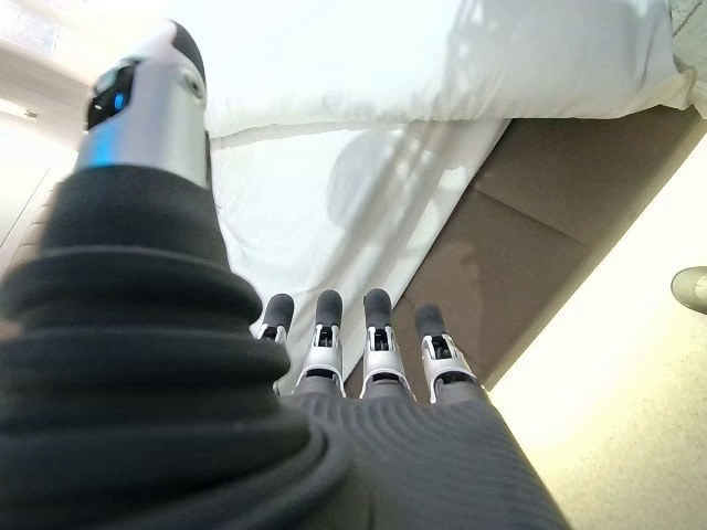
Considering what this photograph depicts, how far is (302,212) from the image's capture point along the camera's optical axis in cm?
54.8

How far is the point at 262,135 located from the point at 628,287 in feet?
2.272

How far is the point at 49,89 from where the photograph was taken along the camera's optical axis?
214.7 cm

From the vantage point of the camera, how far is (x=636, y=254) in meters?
0.518

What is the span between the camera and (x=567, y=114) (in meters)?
0.392

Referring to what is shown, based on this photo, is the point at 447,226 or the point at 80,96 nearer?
the point at 447,226

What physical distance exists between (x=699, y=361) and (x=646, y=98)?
348mm

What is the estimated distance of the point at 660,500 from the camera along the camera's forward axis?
43.8 cm

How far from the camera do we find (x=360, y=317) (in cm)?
57.0

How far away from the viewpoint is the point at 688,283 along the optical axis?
473 millimetres

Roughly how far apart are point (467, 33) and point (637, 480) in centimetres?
59.3

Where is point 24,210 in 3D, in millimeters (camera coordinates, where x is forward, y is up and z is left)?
(1667, 168, 1431)

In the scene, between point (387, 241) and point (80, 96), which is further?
point (80, 96)

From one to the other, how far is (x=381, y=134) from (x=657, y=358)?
482mm

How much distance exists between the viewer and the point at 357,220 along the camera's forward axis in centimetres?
49.5

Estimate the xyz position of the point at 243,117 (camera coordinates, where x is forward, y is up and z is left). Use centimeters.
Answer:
(72.7, 26.8, 17.9)

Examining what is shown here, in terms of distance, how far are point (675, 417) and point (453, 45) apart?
538 millimetres

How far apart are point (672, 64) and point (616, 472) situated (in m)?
0.502

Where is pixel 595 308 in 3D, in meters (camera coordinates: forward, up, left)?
(0.541, -0.096, -0.408)

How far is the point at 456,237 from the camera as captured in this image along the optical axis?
0.520 m

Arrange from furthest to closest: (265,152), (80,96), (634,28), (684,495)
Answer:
1. (80,96)
2. (265,152)
3. (684,495)
4. (634,28)

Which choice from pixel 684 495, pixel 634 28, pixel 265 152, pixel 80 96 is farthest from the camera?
pixel 80 96

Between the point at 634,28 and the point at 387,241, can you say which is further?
the point at 387,241
